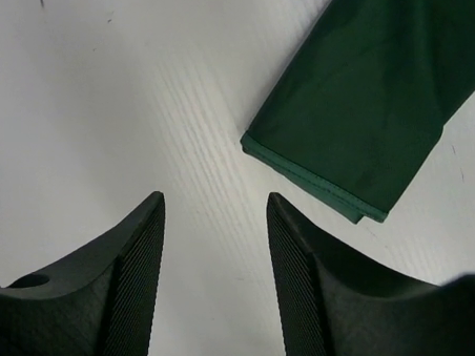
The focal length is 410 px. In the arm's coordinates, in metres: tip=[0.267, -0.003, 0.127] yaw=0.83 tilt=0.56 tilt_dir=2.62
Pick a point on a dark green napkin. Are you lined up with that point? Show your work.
Dark green napkin: at (396, 53)
Where the gripper would land: (241, 120)
Offset right in the picture ~ 0.082 m
Offset up in the picture ~ 0.045 m
Picture right, in the arm's axes = (cos(yaw), sin(yaw)) = (cos(0.83), sin(0.83)) = (0.675, 0.738)
Picture up, in the arm's axes = (-sin(yaw), cos(yaw)) = (-0.738, 0.675)
Move = offset right * picture right + offset up * picture up = 0.082 * (0.675, 0.738) + 0.045 * (-0.738, 0.675) = (0.022, 0.091) m
Goal = tip + move = (0.267, -0.003) + (0.022, 0.091) = (0.289, 0.088) m
Distance to move = sqrt(0.022**2 + 0.091**2) = 0.094 m
Lined up (within 0.02 m)? 0.094 >= 0.02, so no
